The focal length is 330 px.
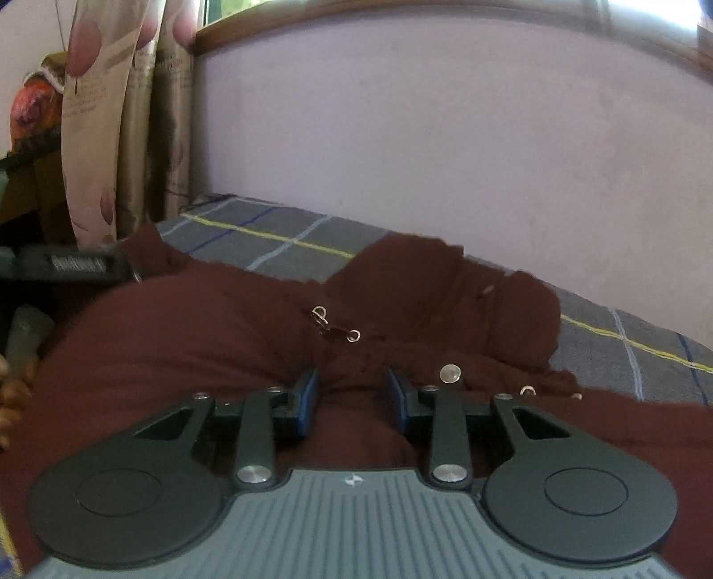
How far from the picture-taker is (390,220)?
1.596 ft

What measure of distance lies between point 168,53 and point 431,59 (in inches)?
20.03

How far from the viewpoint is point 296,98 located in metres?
0.470

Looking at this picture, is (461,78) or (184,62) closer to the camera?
(461,78)

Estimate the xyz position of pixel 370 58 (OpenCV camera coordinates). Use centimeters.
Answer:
(2.8, -36.1, 38.2)

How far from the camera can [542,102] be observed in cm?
30.2

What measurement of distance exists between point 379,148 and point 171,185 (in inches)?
16.98

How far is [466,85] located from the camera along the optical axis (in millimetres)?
342

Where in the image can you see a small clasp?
(320, 315)

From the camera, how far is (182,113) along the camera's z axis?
1.731ft

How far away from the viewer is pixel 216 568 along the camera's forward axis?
35 millimetres

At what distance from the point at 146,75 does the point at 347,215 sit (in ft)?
1.586

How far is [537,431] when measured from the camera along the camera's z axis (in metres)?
0.074

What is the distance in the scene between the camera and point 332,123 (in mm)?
461

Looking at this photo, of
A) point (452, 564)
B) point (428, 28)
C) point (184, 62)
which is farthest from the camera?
point (184, 62)

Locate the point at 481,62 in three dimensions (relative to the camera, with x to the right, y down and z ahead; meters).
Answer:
(0.164, -0.313, 0.315)

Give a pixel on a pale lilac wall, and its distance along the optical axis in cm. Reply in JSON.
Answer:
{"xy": [446, 147], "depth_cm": 39.6}

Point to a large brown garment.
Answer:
(223,330)

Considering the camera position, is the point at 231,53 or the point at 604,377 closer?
the point at 604,377

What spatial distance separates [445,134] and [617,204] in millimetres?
242
